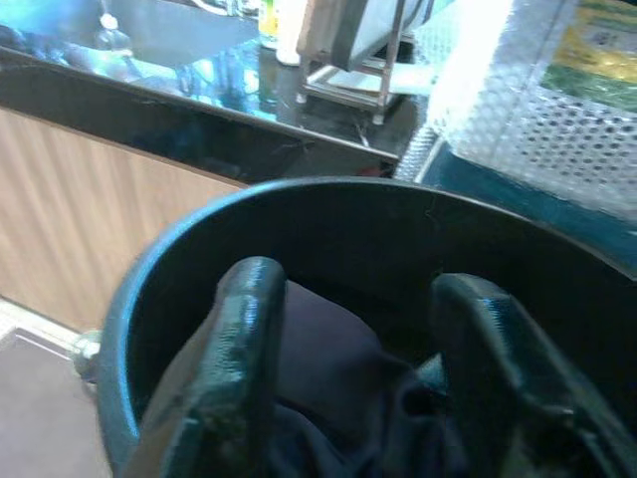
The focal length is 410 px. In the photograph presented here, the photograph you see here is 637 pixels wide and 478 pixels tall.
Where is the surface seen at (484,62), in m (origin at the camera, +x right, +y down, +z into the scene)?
(0.123, -0.134, 0.298)

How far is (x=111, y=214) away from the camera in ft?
2.729

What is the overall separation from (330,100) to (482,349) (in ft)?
1.724

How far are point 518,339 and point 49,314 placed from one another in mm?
1281

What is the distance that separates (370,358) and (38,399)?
101.4cm

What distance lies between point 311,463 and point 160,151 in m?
0.621

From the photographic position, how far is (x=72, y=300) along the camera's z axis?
41.84 inches

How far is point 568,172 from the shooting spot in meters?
0.314

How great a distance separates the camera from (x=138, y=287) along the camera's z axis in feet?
0.590

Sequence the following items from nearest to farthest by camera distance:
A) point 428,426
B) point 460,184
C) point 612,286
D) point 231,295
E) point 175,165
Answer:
point 231,295
point 428,426
point 612,286
point 460,184
point 175,165

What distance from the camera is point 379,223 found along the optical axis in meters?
0.332

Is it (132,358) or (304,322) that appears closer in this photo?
(132,358)

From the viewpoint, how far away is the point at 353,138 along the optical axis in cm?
49.9

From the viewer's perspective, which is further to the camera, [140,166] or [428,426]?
[140,166]

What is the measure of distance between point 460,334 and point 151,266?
6.19 inches

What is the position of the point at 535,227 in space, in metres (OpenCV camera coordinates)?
(0.161, -0.011, 0.299)

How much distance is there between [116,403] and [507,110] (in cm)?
31.9

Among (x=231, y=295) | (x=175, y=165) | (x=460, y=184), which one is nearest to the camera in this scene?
(x=231, y=295)

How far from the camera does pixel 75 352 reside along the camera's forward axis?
38.90 inches

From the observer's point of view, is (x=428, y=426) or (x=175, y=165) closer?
(x=428, y=426)

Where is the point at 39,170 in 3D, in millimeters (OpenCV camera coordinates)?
(-589, -151, 846)

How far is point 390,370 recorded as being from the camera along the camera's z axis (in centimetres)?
23.2

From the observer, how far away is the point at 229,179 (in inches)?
25.96
